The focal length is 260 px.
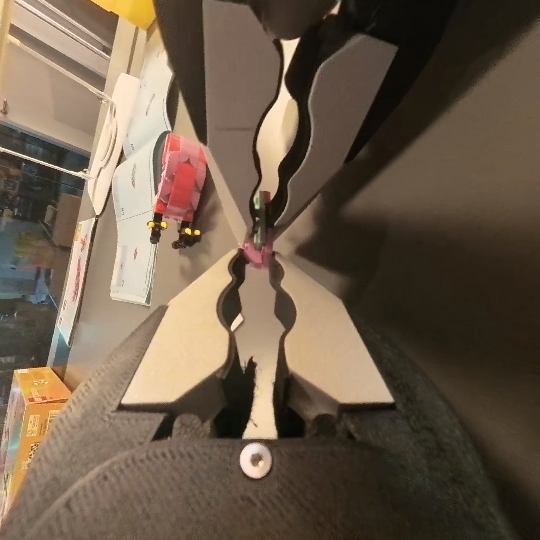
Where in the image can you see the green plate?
(261, 212)

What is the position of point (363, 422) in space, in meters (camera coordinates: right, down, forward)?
(0.021, 0.035, 0.060)

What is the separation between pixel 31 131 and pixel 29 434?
391.4 cm

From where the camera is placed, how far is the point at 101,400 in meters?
0.061

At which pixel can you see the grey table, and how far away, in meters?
(456,203), 0.109 meters

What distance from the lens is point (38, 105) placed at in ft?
9.819

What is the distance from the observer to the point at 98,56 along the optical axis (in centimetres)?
330.4

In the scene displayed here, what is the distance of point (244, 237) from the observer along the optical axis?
0.471 ft

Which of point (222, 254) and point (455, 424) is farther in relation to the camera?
point (222, 254)

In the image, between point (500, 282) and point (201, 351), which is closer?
point (201, 351)

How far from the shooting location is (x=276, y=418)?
14.8cm

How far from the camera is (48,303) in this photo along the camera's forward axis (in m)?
3.621

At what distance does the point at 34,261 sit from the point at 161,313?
14.499 ft

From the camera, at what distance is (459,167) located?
0.111 meters

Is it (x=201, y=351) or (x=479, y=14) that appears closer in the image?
(x=201, y=351)

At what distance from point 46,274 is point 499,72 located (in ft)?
13.559

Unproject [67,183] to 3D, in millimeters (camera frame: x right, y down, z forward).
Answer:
(-2696, -1133, 3454)

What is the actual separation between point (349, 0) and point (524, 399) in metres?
0.137

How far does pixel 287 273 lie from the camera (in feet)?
0.374
